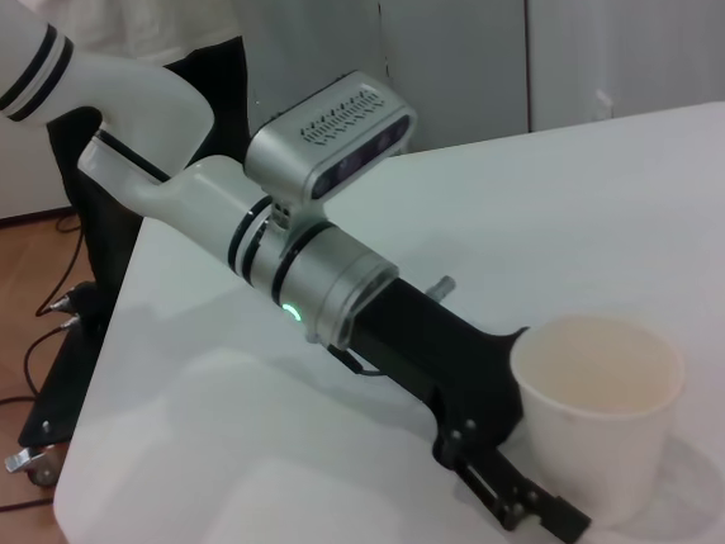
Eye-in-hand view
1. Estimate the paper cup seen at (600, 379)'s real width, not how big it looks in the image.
6.3 cm
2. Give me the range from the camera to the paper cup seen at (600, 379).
37.3 cm
